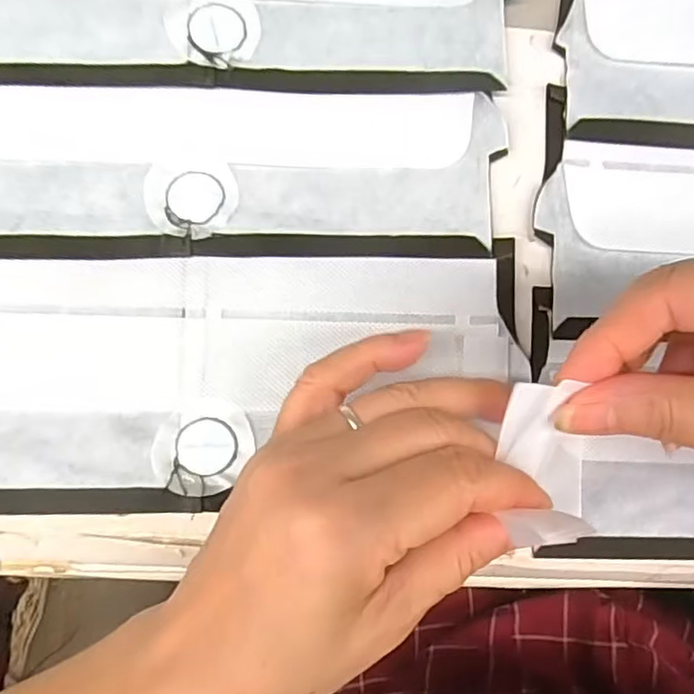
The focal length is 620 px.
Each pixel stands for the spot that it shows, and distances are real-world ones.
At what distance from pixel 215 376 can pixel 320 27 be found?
0.488ft

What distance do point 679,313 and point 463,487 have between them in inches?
3.11

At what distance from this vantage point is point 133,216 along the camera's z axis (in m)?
0.262

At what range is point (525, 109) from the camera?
0.263 meters

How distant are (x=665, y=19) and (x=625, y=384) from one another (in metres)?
0.188

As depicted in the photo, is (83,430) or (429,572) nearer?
(429,572)

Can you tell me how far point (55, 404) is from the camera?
0.249 meters

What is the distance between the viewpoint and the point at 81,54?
0.273 metres

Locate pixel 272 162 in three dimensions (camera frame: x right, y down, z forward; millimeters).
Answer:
(-27, -73, 265)

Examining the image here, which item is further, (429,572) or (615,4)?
(615,4)

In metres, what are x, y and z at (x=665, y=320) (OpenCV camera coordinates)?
(0.091, -0.008, 0.165)

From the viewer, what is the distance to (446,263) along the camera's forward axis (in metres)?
0.253

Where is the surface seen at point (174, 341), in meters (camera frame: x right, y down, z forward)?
(-0.063, -0.001, 0.253)

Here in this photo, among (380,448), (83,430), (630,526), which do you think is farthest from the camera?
(83,430)

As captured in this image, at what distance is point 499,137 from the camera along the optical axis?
10.16 inches

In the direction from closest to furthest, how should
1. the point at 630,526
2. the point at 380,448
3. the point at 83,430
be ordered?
the point at 380,448 → the point at 630,526 → the point at 83,430

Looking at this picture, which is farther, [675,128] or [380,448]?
[675,128]

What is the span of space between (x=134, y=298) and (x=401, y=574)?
151mm

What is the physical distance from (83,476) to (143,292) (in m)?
0.073

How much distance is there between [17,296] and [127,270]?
4.0 cm

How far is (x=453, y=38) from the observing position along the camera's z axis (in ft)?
0.879

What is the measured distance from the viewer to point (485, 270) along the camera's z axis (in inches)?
9.87

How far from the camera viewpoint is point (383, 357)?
20.8cm
